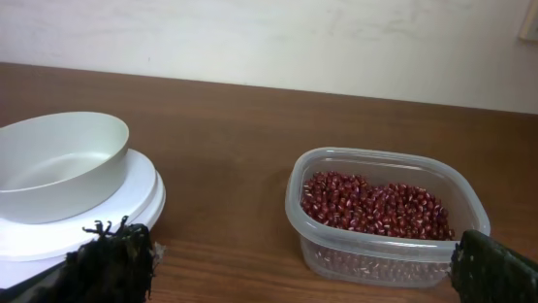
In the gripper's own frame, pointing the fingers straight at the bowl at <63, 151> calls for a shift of 24.8 cm left and 8.1 cm down.
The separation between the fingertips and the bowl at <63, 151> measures 33.0 cm.
